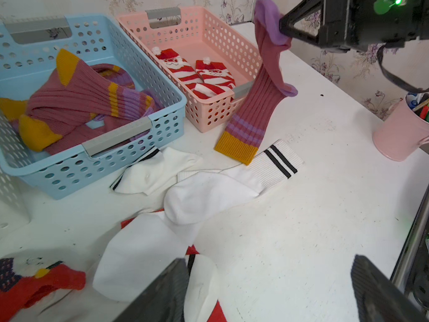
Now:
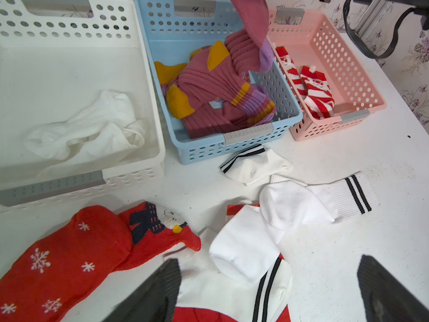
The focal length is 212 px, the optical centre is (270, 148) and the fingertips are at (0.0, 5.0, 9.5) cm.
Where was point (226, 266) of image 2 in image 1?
[122, 291]
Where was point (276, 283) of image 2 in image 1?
[192, 283]
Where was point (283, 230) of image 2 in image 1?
[196, 223]
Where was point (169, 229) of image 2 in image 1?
[29, 276]
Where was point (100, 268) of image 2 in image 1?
out of view
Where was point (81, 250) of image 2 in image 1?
out of view
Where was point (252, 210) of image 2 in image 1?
[151, 216]
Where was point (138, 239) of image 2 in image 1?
out of view
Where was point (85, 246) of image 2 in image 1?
out of view
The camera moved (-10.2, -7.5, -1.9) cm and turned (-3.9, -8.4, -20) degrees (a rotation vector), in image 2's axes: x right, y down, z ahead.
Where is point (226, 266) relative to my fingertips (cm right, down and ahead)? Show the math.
Match in image 1: (122, 291)
Lens distortion: small
Without the rotation = (122, 291) rotated by (3.9, 8.4, 20) degrees = (136, 213)
Shift in x = 136 - 226 = -90 px
Pixels from centre = 136 - 270 = -134 px
Depth = (focal length * move right - pixels from centre * move ahead) / shift = (212 * (-10.2) - (-134) * (-1.9)) / (-90) = (-2162.4 - 254.6) / (-90) = -2417 / (-90) = 26.9 cm
Right of the camera ≈ -5.6 cm
Down from the camera ≈ 14.1 cm
Offset = (right, down, depth) - fingertips = (-5.6, 14.1, 26.9) - (0.0, 5.0, 9.5) = (-5.6, 9.1, 17.4) cm
Is that point where the fingertips would close? no
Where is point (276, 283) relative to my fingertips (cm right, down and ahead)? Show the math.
Match in image 1: (192, 283)
Lens distortion: small
Without the rotation = (192, 283) rotated by (3.9, 8.4, 20) degrees = (192, 231)
Shift in x = 192 - 276 = -84 px
Pixels from centre = 192 - 270 = -78 px
Depth = (focal length * move right - pixels from centre * move ahead) / shift = (212 * (-10.2) - (-78) * (-1.9)) / (-84) = (-2162.4 - 148.2) / (-84) = -2310.6 / (-84) = 27.5 cm
Right of the camera ≈ 0.7 cm
Down from the camera ≈ 16.5 cm
Offset = (right, down, depth) - fingertips = (0.7, 16.5, 27.5) - (0.0, 5.0, 9.5) = (0.7, 11.5, 18.0) cm
Is that point where the fingertips would close? no
